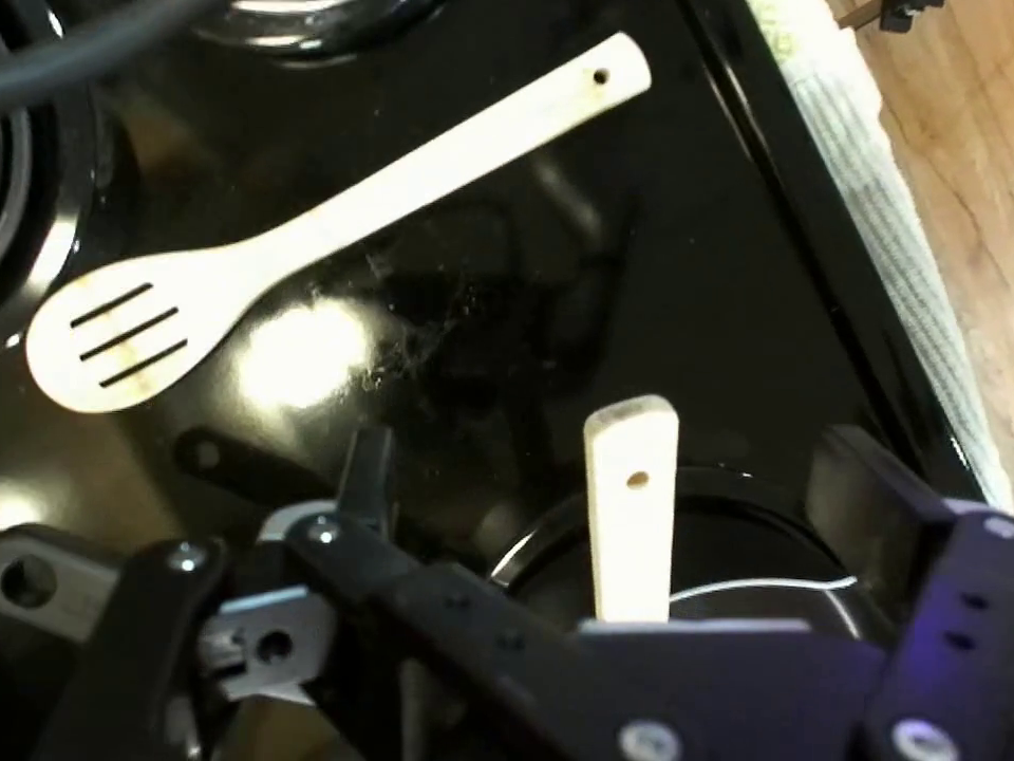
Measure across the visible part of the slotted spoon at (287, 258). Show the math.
Actual span ≈ 25.7 cm
Edge pixels: (33, 374), (563, 134)
Apparent span = sqrt((563 - 33)^2 + (374 - 134)^2) = 582 px
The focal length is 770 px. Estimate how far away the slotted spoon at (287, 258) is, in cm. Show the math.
Distance = focal length * actual span / apparent span = 770 * 25.7 / 582 = 34.0 cm
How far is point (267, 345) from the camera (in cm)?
35.2
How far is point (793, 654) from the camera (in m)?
0.092
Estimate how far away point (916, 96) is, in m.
1.277
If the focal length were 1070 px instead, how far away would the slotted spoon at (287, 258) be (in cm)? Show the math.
Distance = focal length * actual span / apparent span = 1070 * 25.7 / 582 = 47.2 cm
